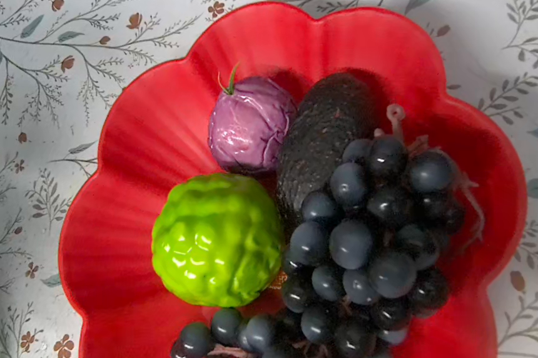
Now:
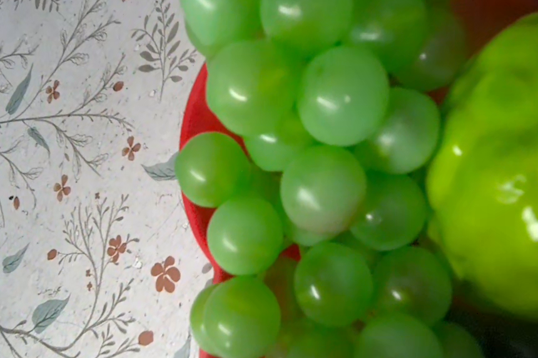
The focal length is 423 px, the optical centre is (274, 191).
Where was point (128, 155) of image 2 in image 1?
[29, 275]
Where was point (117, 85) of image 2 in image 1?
[17, 230]
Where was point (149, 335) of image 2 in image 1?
out of view
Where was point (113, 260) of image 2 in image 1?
[25, 350]
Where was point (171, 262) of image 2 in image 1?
[66, 338]
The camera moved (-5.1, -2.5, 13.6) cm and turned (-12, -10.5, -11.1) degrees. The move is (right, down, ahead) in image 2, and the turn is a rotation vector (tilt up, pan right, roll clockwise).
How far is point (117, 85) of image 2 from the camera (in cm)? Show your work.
Same point in image 1: (17, 230)
Lens distortion: small, but non-square pixels can throw off triangulation
Depth by eye ≈ 23.9 cm
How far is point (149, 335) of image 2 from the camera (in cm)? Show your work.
Same point in image 1: out of view, so can't triangulate
Depth by eye ≈ 19.8 cm
